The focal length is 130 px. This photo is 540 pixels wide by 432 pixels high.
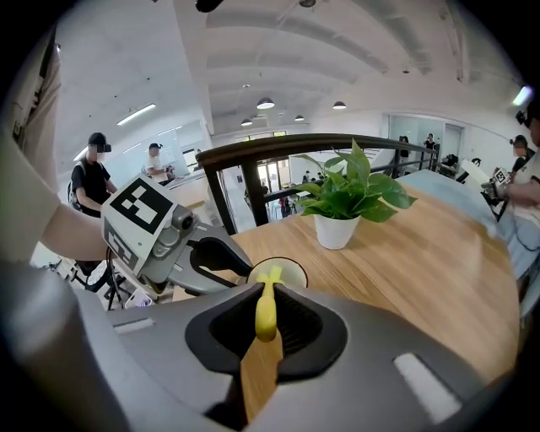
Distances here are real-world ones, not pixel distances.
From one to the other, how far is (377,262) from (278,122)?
24.416ft

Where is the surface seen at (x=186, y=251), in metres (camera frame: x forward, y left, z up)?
(0.146, 0.106, -0.040)

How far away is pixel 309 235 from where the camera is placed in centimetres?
35.4

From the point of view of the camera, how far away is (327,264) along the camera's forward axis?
0.869 ft

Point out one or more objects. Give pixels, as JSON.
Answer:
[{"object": "brush", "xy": [265, 314]}]

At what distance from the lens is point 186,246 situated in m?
0.148

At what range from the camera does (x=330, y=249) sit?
0.299 metres

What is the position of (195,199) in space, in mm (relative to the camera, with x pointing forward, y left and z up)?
(788, 502, 136)

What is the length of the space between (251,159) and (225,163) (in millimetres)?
96

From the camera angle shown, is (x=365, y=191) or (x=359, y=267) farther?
(x=359, y=267)

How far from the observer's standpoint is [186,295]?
0.784ft

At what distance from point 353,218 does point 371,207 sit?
0.044m

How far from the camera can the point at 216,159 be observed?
404mm

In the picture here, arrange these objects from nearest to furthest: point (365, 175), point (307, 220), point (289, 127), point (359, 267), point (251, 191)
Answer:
point (365, 175), point (359, 267), point (307, 220), point (251, 191), point (289, 127)

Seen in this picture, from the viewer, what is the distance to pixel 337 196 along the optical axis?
0.694ft

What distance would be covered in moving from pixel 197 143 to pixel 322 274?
19.025ft

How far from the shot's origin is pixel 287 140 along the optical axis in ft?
1.528

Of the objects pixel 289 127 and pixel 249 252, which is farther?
pixel 289 127
